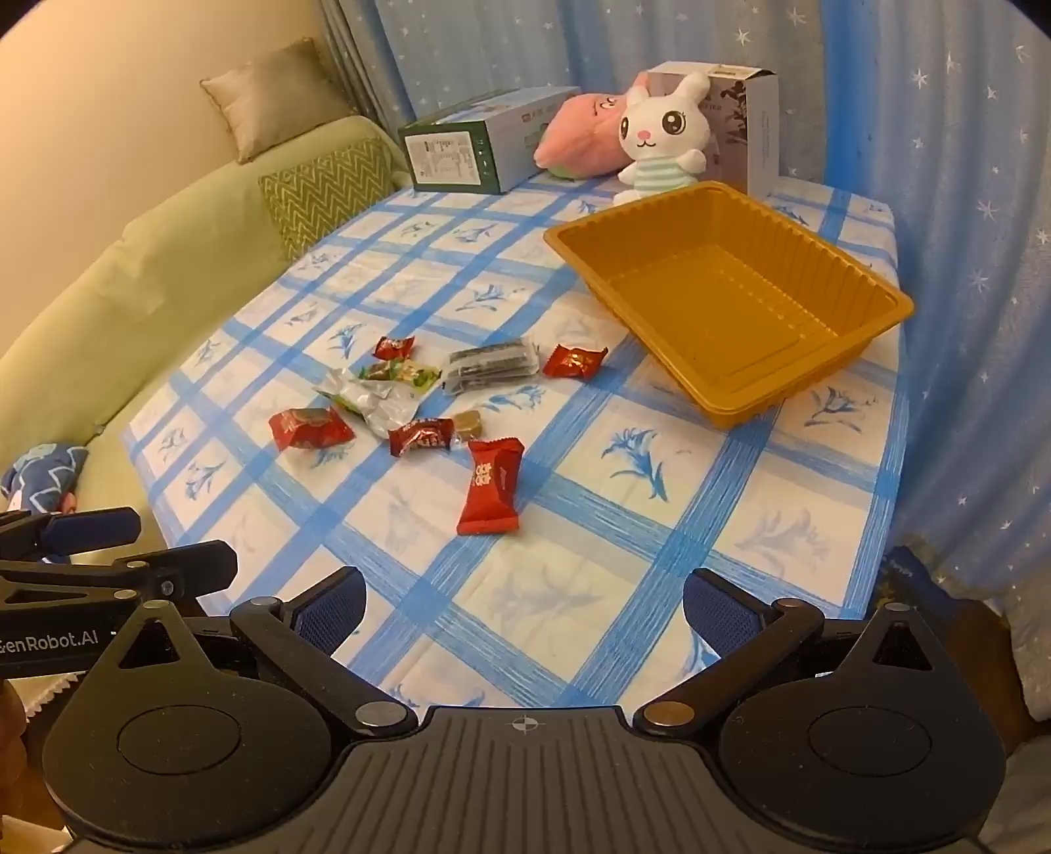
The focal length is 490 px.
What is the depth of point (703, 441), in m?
0.333
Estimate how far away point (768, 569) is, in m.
0.263
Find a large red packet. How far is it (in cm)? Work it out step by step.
Position in the image: (498, 460)
Endpoints: (487, 532), (493, 441)
Size in the image = sqrt((493 - 487)**2 + (532 - 441)**2) = 91 px
True size ~ 6.1 cm
Depth = focal length * true size / size in the image = 490 * 6.1 / 91 = 32.8 cm
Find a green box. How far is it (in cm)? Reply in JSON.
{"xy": [476, 146], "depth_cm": 63.0}
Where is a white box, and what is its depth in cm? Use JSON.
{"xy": [739, 108], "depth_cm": 42.5}
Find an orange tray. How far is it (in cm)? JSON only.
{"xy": [739, 297], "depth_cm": 41.5}
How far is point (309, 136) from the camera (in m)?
1.248
